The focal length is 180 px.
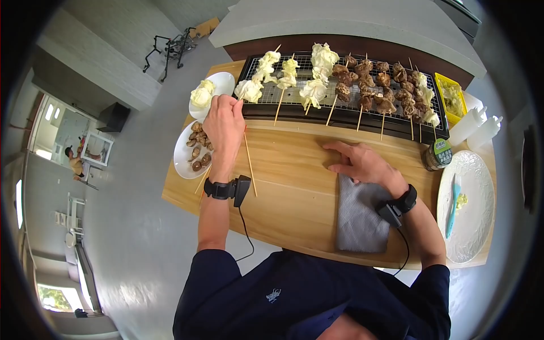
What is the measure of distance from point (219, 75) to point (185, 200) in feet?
1.476

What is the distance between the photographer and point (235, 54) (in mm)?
650

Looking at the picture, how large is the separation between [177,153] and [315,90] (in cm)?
47.9

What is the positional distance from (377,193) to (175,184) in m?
0.611

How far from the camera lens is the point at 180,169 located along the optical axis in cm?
52.0

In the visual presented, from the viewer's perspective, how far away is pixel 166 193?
1.825 ft

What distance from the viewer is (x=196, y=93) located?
53.3 centimetres

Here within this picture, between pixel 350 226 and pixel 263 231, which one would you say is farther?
pixel 263 231

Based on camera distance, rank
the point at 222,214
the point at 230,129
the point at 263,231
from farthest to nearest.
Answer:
1. the point at 263,231
2. the point at 222,214
3. the point at 230,129

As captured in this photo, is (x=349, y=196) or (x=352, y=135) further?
(x=352, y=135)

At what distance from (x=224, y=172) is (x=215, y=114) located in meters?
0.117

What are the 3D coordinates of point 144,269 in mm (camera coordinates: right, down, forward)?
(-1645, 1306, 1545)

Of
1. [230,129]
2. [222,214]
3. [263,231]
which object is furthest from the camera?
[263,231]

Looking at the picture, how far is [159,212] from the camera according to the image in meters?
1.635

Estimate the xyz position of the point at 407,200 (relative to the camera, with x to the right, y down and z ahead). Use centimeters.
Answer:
(25.7, 5.8, 24.7)

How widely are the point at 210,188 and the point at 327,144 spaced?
0.910 feet

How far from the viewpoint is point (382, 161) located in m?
0.295

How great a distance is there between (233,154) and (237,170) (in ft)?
0.444

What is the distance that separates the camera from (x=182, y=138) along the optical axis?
1.795 ft

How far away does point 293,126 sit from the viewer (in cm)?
45.6

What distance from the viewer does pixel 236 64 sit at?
23.76 inches

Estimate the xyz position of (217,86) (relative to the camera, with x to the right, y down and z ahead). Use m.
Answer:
(-0.196, -0.312, 0.583)

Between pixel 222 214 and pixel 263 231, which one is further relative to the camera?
pixel 263 231
